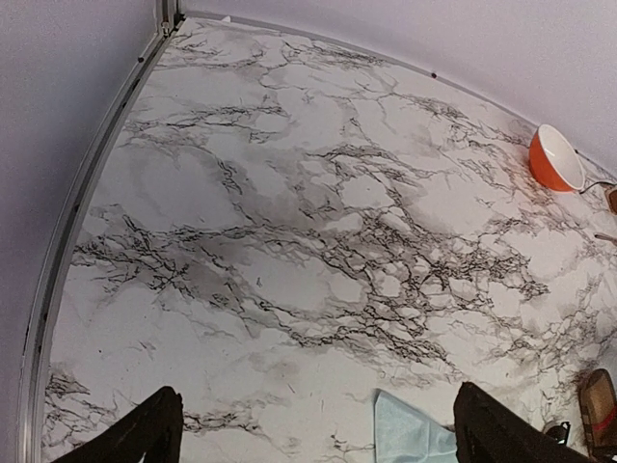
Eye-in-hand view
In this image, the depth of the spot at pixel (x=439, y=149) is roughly 38.6 cm.
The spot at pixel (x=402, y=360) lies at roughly 27.7 cm from the camera.
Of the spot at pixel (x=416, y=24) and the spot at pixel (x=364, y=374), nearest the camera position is the spot at pixel (x=364, y=374).
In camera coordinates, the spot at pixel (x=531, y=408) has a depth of 29.1 cm.
